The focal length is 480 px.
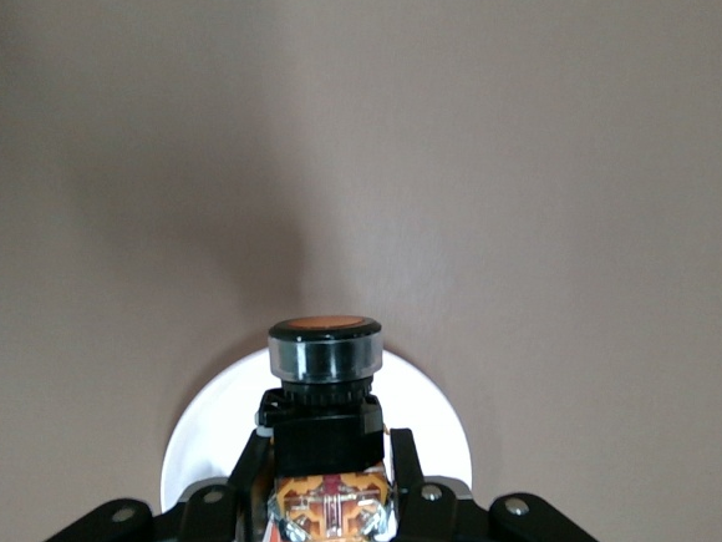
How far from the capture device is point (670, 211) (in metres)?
0.301

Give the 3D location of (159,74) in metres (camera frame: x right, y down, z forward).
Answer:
(-0.112, -0.110, 0.270)

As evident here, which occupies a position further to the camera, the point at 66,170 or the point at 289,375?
the point at 66,170

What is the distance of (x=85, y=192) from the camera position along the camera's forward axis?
0.894 ft

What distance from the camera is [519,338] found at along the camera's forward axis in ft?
0.994

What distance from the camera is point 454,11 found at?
27.9cm

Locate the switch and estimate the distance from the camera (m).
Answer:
(324,351), 0.138 m

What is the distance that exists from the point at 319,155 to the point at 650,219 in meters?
0.211

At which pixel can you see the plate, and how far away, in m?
[201, 436], 0.285 m

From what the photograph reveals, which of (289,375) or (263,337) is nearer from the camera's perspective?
(289,375)

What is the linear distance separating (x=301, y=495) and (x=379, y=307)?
0.167 metres

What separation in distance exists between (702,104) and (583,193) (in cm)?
9.3

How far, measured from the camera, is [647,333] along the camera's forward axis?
308 millimetres

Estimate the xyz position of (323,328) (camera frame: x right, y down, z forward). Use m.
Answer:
(-0.011, 0.017, 0.142)

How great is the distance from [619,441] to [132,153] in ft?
1.157

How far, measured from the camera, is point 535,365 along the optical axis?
0.306 metres

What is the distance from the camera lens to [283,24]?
272 millimetres

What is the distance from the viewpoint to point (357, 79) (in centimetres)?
27.9

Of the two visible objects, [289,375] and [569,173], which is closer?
[289,375]
